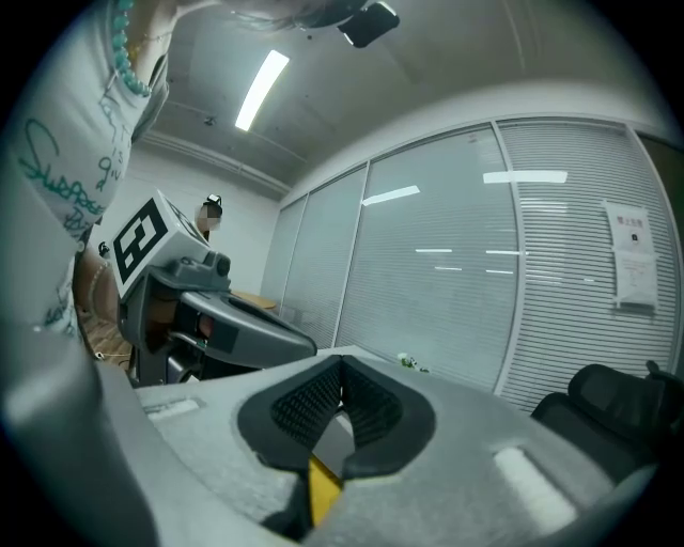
From the camera's point of view, how much farther is the point at column 277, row 180 than the point at column 417, row 326 (meters)? 1.83
Tell me how far into the scene the point at column 332, row 178 sits, measured from the camera. Give it in meters. 1.82
What is the true 3D distance from the point at column 277, row 180 to the point at column 332, row 309 (meters)? 2.72
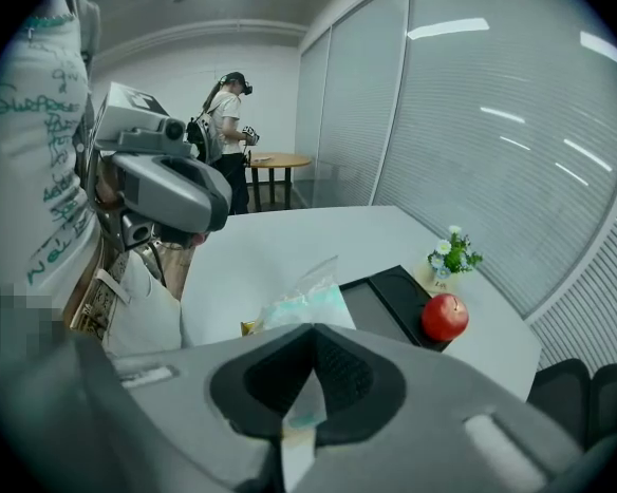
From the camera's point of view, how much farther is the point at column 275, row 247 than the point at column 295, row 383 (meters)? 0.42
Tell me how far into the scene the point at column 384, row 322 sits, measured from the camera. Give it in meters. 0.26
What is the true 3D distance from the point at column 275, row 247 to the point at column 323, row 308 (meters)? 0.40
